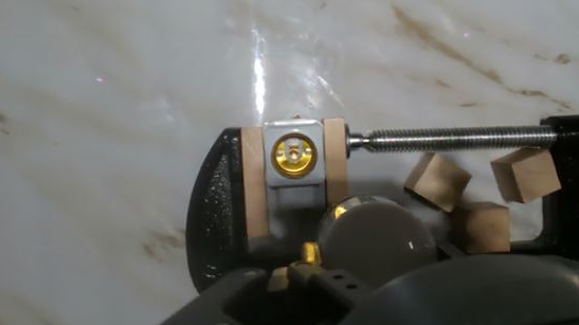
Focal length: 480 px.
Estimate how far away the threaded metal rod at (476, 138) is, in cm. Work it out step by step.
Actual size ≈ 14.5 cm
Edges: (347, 142), (557, 136)
Size in pixels = √((557 - 347)² + (142 - 136)²) = 210 px
Depth = focal length × actual size / size in pixels = 480 × 14.5 / 210 = 33.1 cm
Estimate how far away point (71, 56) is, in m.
0.345
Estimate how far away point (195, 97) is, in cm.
34.8
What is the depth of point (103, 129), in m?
0.347
